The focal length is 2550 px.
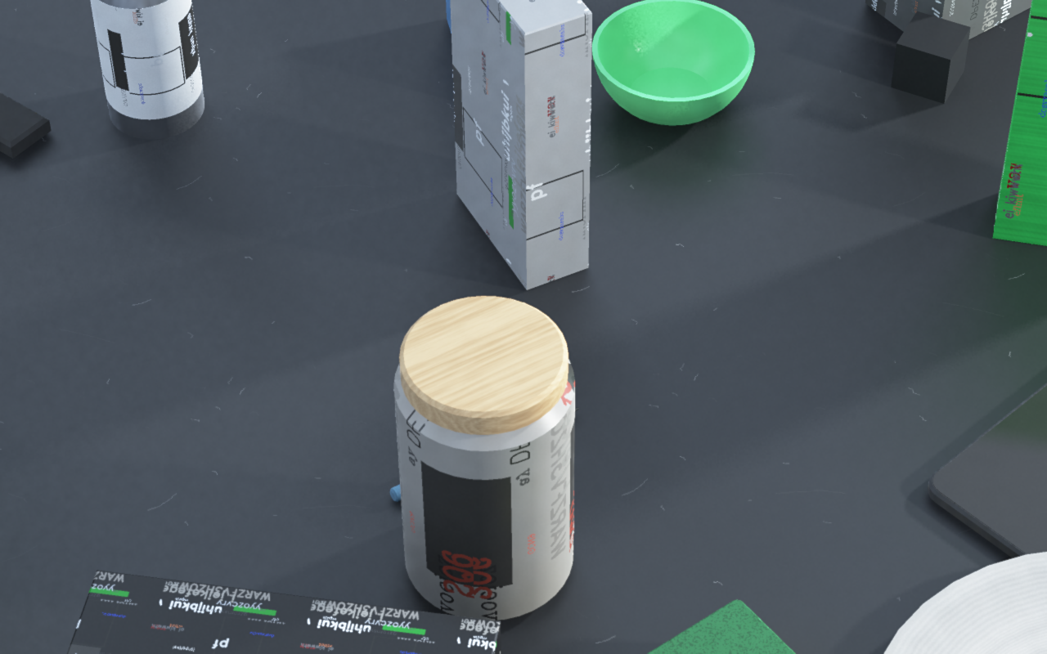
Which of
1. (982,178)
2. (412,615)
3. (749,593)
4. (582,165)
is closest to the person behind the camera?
(412,615)

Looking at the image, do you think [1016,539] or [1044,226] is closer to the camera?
[1016,539]

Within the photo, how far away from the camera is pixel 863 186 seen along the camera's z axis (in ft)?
4.65

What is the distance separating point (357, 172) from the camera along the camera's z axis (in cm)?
143.0

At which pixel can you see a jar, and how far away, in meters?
(486, 457), 1.118 meters

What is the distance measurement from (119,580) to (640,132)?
1.518 ft

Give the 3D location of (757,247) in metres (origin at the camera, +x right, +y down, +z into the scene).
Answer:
(0.127, -0.043, 1.385)

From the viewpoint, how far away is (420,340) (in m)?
1.13

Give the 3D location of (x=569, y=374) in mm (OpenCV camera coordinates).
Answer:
(21, 21, 1144)

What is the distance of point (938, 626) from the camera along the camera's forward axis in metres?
1.19

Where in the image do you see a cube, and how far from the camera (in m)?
(930, 57), 1.449 m

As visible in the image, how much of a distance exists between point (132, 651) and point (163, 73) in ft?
1.40

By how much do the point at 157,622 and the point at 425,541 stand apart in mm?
135

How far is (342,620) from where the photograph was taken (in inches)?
43.80

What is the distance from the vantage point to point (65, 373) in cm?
132.3

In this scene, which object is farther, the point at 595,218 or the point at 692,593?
the point at 595,218

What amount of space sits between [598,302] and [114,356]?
0.26 m

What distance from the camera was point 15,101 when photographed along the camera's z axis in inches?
57.34

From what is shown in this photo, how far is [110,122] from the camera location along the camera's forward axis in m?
1.46
